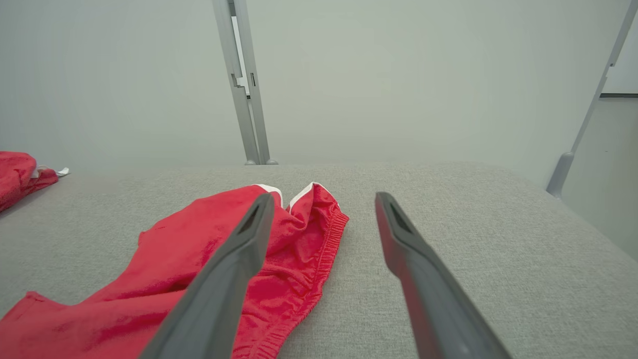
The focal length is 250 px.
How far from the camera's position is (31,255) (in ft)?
0.938

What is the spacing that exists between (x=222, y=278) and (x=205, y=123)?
0.796 meters

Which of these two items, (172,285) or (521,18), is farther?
(521,18)

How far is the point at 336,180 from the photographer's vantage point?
1.371ft

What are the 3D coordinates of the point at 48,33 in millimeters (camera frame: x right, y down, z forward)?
(-756, -409, 654)

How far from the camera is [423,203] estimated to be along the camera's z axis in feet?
1.145

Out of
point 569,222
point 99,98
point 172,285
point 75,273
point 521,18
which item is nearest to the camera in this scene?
point 172,285

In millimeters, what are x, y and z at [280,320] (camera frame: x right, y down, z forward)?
(-30, 109, 195)

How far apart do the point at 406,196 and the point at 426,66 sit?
47.1cm

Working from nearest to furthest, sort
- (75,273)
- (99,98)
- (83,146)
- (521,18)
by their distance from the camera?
(75,273) → (521,18) → (99,98) → (83,146)

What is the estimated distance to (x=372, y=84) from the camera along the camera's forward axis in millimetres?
699

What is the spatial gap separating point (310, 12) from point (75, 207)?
0.627 metres

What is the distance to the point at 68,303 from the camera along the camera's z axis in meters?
0.229

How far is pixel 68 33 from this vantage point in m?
0.655

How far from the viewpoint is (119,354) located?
0.596ft

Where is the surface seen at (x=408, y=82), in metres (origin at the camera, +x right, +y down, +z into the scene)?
(0.243, -0.263, 0.692)

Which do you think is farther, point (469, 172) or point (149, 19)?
point (149, 19)

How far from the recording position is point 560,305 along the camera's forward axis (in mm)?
218

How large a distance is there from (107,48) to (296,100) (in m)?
0.543

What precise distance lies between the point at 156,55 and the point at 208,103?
18.0 cm

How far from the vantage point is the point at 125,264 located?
0.880 ft

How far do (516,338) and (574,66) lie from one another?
0.819 meters

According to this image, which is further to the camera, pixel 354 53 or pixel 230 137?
pixel 230 137
